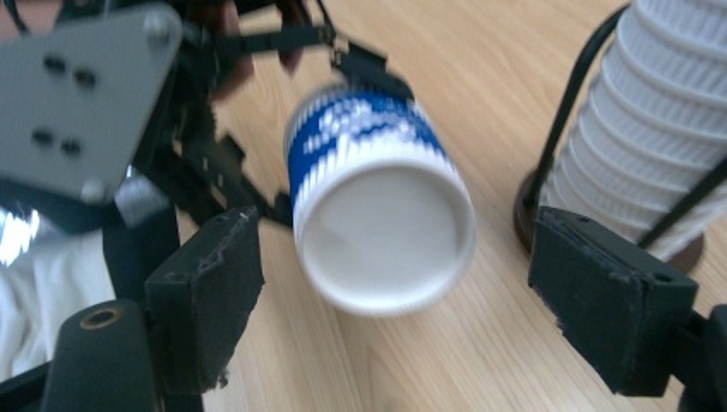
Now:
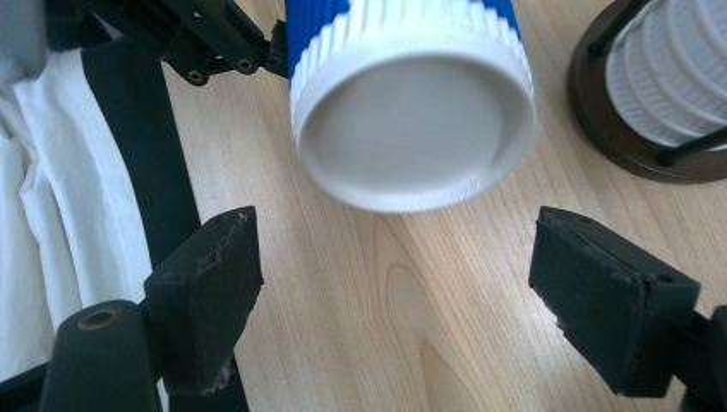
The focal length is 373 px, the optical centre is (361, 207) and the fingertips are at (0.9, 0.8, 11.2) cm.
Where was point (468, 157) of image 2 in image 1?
[434, 261]
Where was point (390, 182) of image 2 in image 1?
[373, 284]
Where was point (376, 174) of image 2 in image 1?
[362, 275]
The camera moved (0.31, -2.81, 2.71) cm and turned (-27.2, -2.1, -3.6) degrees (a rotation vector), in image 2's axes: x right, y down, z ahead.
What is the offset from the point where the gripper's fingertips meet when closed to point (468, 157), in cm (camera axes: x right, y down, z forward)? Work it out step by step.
Same point in image 1: (434, 261)
Lens distortion: small
Without the rotation = (434, 261) rotated by (27.2, 2.1, 3.6) degrees = (454, 84)
Disparity in y = 84 - 157 = -73 px
Pixels from centre = 84 - 207 = -123 px
Depth = (focal length * move down - pixels from centre * move ahead) / disparity = (373 * (-2.81) - (-123) * 2.71) / (-73) = (-1048.13 - (-333.33)) / (-73) = -714.8 / (-73) = 9.8 cm
Right of the camera = (x - centre x) * depth / focal length = (468 - 361) * 9.8 / 373 = 2.8 cm
Down from the camera = (y - centre y) * depth / focal length = (157 - 207) * 9.8 / 373 = -1.3 cm
Offset = (right, down, depth) - fingertips = (2.8, -1.3, 9.8) - (0.9, 0.8, 11.2) = (1.9, -2.1, -1.4) cm
Between the fingers? no
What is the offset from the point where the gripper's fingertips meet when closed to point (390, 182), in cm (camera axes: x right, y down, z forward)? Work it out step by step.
Same point in image 1: (373, 284)
Lens distortion: small
Without the rotation = (373, 284) rotated by (27.2, 2.1, 3.6) degrees = (388, 104)
Disparity in y = 104 - 182 = -78 px
Pixels from centre = 104 - 207 = -103 px
Depth = (focal length * move down - pixels from centre * move ahead) / disparity = (373 * (-2.81) - (-103) * 2.71) / (-78) = (-1048.13 - (-279.13)) / (-78) = -769 / (-78) = 9.9 cm
Right of the camera = (x - centre x) * depth / focal length = (390 - 361) * 9.9 / 373 = 0.8 cm
Down from the camera = (y - centre y) * depth / focal length = (182 - 207) * 9.9 / 373 = -0.7 cm
Offset = (right, down, depth) - fingertips = (0.8, -0.7, 9.9) - (0.9, 0.8, 11.2) = (-0.1, -1.5, -1.3) cm
Between the fingers? maybe
